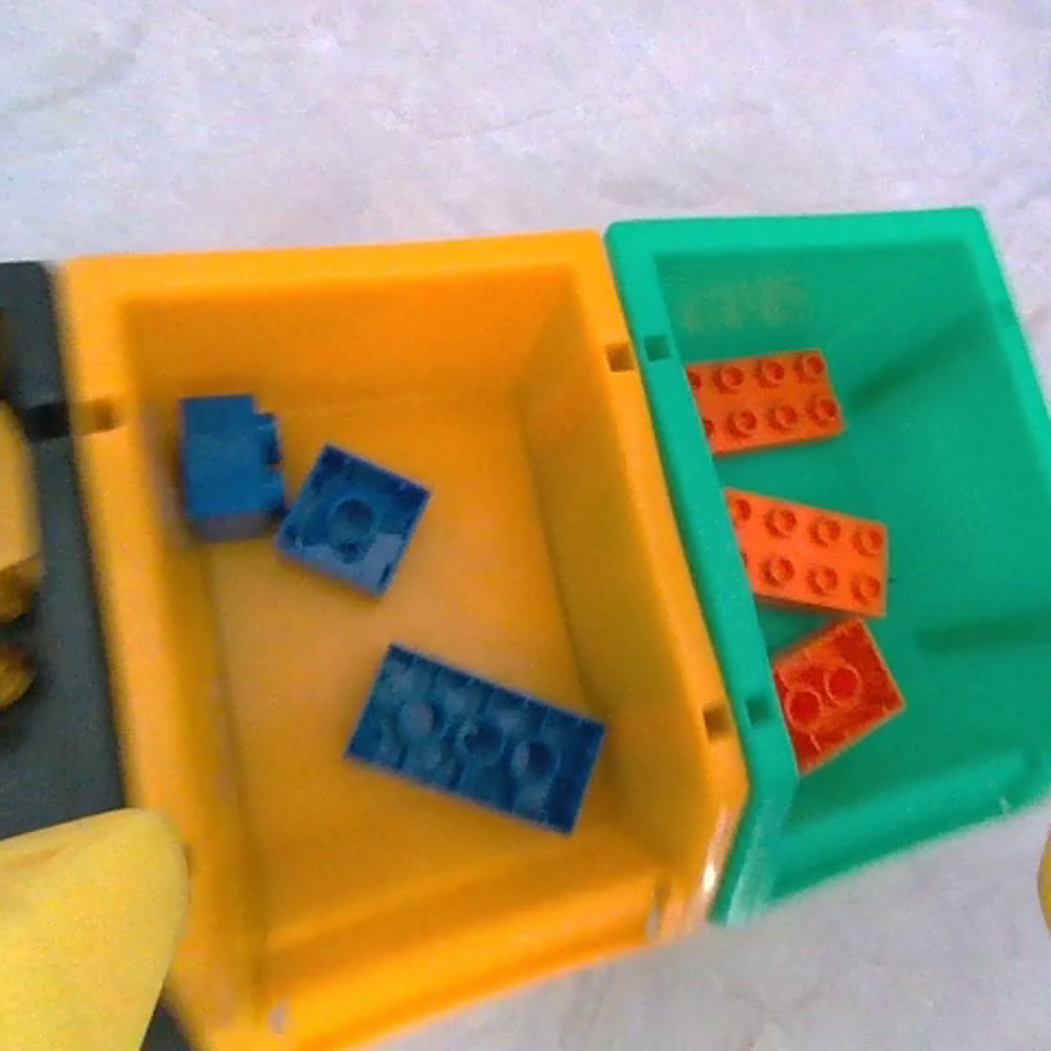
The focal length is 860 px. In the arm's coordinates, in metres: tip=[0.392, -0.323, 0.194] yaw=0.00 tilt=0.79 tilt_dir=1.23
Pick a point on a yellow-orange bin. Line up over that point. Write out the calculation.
Yellow-orange bin: pixel (362, 903)
Spot straight below the gripper: (419, 806)
Offset right in the picture ≈ -0.014 m
Offset up in the picture ≈ -0.025 m
Picture right, in the arm's axes = (cos(yaw), sin(yaw)) = (cos(0.00), sin(0.00)) = (1.000, 0.000)
Picture up, in the arm's axes = (-sin(yaw), cos(yaw)) = (0.000, 1.000)
Move = offset right × picture right + offset up × picture up = -0.014 × (1.000, 0.000) + (-0.025) × (0.000, 1.000) = (-0.014, -0.025) m
Goal = tip + move = (0.392, -0.323) + (-0.014, -0.025) = (0.378, -0.348) m
Distance to move = √((-0.014)² + (-0.025)²) = 0.029 m
Lined up before moving (within 0.02 m)? 0.029 ≥ 0.02, so no
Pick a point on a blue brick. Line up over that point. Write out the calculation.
Blue brick: pixel (445, 728)
Spot straight below the gripper: (419, 806)
Offset right in the picture ≈ 0.003 m
Offset up in the picture ≈ 0.021 m
Picture right, in the arm's axes = (cos(yaw), sin(yaw)) = (cos(0.00), sin(0.00)) = (1.000, 0.000)
Picture up, in the arm's axes = (-sin(yaw), cos(yaw)) = (0.000, 1.000)
Move = offset right × picture right + offset up × picture up = 0.003 × (1.000, 0.000) + 0.021 × (0.000, 1.000) = (0.003, 0.021) m
Goal = tip + move = (0.392, -0.323) + (0.003, 0.021) = (0.395, -0.302) m
Distance to move = √(0.003² + 0.021²) = 0.021 m
Lined up before moving (within 0.02 m)? 0.021 ≥ 0.02, so no
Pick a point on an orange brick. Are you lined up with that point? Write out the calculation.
Orange brick: pixel (771, 399)
Spot straight below the gripper: (419, 806)
Offset right in the picture ≈ 0.110 m
Offset up in the picture ≈ 0.132 m
Picture right, in the arm's axes = (cos(yaw), sin(yaw)) = (cos(0.00), sin(0.00)) = (1.000, 0.000)
Picture up, in the arm's axes = (-sin(yaw), cos(yaw)) = (0.000, 1.000)
Move = offset right × picture right + offset up × picture up = 0.110 × (1.000, 0.000) + 0.132 × (0.000, 1.000) = (0.110, 0.132) m
Goal = tip + move = (0.392, -0.323) + (0.110, 0.132) = (0.502, -0.191) m
Distance to move = √(0.110² + 0.132²) = 0.172 m
Lined up (within 0.02 m)? 0.172 ≥ 0.02, so no
